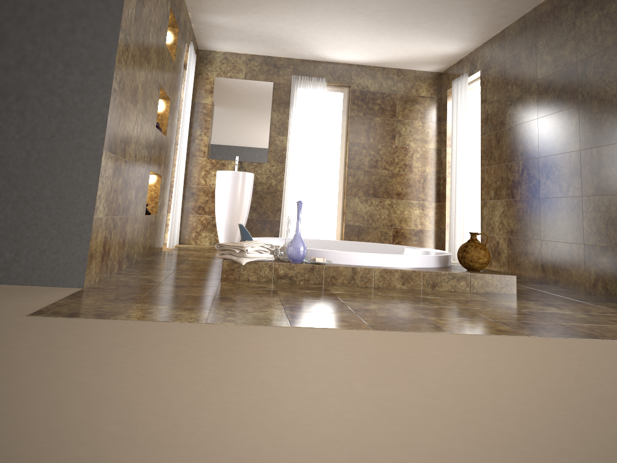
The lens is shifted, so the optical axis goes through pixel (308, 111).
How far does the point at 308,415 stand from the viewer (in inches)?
45.9

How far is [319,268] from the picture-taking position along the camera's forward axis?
3.43 metres

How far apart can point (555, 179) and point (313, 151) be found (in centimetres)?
315

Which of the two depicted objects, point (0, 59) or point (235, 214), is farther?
point (235, 214)

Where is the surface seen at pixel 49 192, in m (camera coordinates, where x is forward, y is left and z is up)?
(2.73, 1.36, -0.42)

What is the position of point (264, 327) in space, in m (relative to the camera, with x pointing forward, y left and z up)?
(2.04, 0.17, -0.84)

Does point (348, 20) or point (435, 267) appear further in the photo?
point (348, 20)

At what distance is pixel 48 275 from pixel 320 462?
7.18 ft

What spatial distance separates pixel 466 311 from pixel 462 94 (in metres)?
4.01

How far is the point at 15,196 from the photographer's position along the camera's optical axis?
2.71 m

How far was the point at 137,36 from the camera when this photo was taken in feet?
11.0

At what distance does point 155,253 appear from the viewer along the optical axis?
4.83 metres

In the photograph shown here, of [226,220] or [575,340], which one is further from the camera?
[226,220]

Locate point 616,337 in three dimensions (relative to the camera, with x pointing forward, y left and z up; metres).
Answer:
(2.28, -1.35, -0.99)

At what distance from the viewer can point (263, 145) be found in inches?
265

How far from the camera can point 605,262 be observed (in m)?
3.67

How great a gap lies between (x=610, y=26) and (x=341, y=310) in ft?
9.58

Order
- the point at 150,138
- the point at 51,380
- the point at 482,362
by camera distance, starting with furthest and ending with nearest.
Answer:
the point at 150,138, the point at 482,362, the point at 51,380

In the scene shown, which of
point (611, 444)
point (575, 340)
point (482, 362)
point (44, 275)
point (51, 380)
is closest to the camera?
point (611, 444)

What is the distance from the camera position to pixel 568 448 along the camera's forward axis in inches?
42.5

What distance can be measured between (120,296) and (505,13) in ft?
14.0

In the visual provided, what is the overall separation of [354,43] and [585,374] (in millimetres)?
4903

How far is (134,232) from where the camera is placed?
3780 mm
